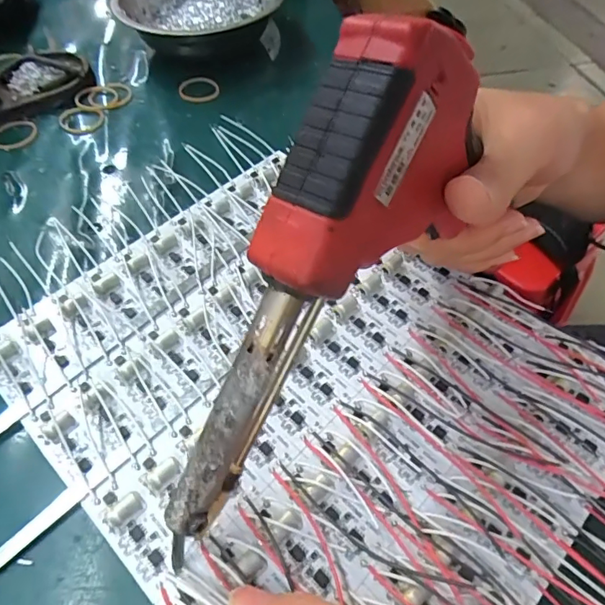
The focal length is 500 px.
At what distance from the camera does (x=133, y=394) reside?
21.5 cm

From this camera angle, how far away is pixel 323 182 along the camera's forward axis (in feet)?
0.449

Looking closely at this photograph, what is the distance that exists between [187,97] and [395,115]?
261mm

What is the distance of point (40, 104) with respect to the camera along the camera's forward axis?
1.133 ft

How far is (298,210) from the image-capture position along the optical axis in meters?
0.140

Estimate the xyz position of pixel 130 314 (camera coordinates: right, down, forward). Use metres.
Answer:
(-0.082, 0.005, 0.237)

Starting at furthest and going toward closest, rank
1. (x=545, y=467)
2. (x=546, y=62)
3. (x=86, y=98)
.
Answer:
(x=546, y=62) > (x=86, y=98) > (x=545, y=467)

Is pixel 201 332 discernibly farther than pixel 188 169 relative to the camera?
No

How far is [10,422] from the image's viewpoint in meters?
0.207

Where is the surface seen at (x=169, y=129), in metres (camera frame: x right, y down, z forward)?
(-0.090, -0.117, 0.332)

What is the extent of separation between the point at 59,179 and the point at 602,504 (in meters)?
0.325

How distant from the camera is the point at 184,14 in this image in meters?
0.412

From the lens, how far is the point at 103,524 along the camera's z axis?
0.186m

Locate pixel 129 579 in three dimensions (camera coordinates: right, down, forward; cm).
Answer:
(-6.1, 9.7, 17.7)

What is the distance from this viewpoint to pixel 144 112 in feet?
1.135

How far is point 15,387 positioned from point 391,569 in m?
0.169

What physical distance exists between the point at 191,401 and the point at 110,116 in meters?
0.230

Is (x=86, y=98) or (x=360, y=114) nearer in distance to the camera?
(x=360, y=114)

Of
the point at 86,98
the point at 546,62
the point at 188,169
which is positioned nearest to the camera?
the point at 188,169

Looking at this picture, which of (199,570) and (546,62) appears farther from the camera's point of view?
(546,62)

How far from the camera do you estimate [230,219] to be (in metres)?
0.274

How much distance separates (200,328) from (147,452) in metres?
0.060

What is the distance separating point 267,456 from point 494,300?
130 mm
